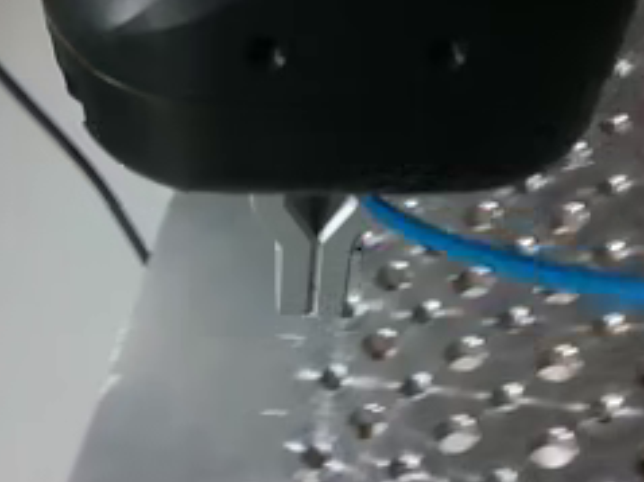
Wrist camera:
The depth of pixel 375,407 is 8in.
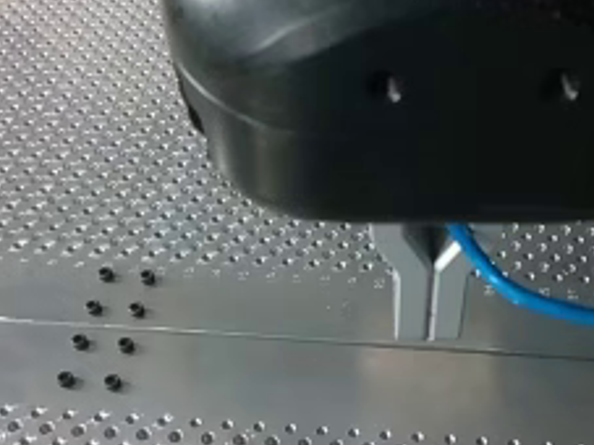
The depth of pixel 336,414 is 20in.
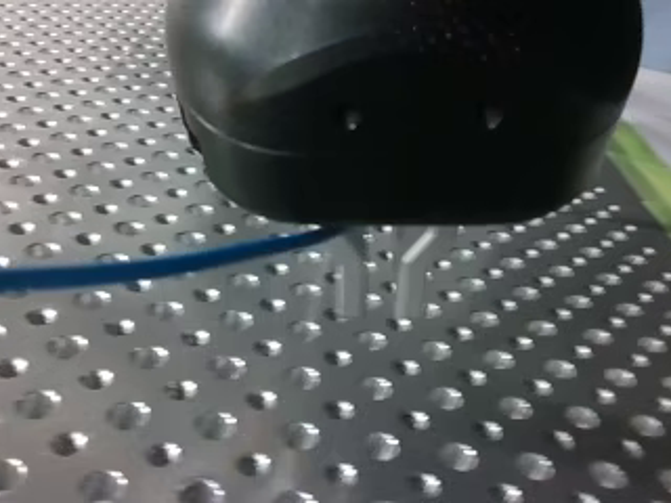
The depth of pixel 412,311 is 8in.
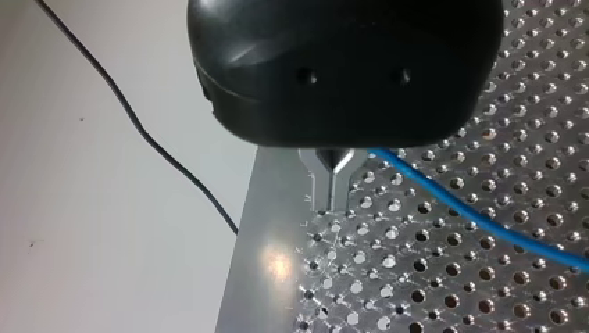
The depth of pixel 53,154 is 42in.
